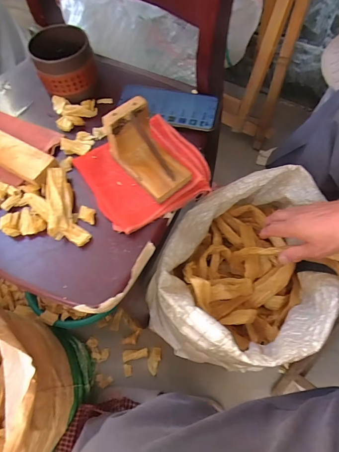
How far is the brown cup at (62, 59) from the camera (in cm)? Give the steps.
Endpoints: (70, 24), (70, 102)
Physical span ≈ 12.5 cm
Apparent span = 102 − 24 = 78 px
Focal length ≈ 300 px
Distance from the camera = focal length × physical span ÷ apparent span = 300 × 12.5 ÷ 78 = 48.1 cm
